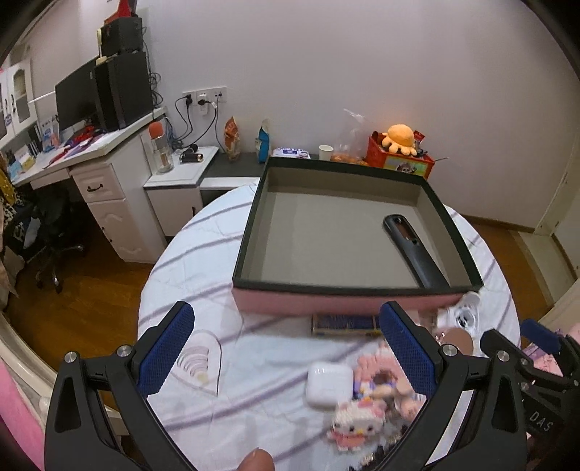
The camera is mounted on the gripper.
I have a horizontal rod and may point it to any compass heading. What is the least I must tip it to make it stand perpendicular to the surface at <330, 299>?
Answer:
4°.
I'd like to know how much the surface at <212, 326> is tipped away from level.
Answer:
0°.
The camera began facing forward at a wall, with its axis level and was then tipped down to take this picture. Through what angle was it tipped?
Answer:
45°.
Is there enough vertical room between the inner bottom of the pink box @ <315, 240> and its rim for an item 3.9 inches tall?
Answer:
Nope.
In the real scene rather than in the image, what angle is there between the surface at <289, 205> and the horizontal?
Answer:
2°.
